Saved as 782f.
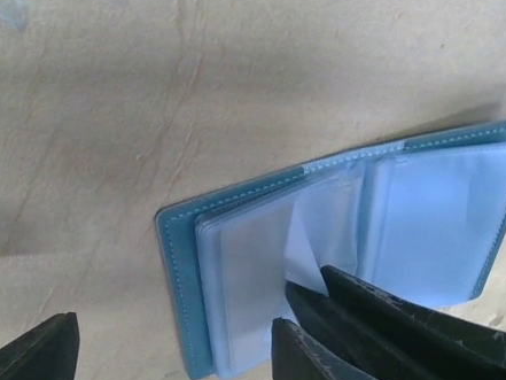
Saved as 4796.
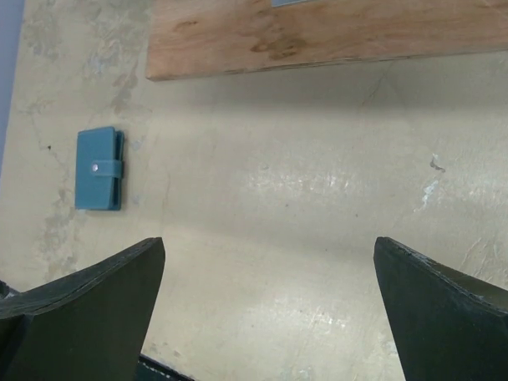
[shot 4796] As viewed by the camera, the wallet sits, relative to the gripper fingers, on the left.
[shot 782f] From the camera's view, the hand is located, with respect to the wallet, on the left.
